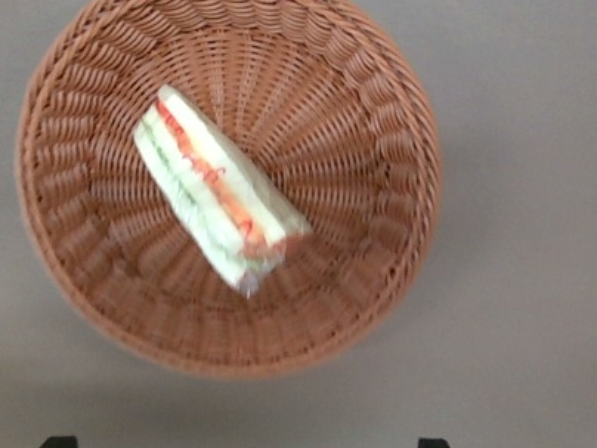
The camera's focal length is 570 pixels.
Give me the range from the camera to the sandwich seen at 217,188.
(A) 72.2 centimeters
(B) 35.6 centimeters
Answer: B
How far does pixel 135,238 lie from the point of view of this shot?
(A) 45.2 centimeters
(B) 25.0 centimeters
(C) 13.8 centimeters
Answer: A
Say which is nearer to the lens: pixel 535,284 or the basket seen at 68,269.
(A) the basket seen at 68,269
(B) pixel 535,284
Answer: A
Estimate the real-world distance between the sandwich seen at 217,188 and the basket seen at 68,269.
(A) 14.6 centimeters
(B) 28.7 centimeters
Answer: A
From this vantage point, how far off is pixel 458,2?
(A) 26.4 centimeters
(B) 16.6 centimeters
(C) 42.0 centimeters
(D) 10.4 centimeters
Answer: C
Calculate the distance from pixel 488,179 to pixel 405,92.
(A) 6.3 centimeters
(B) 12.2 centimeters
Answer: B
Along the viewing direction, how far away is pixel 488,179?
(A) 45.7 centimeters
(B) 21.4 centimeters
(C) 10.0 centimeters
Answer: A
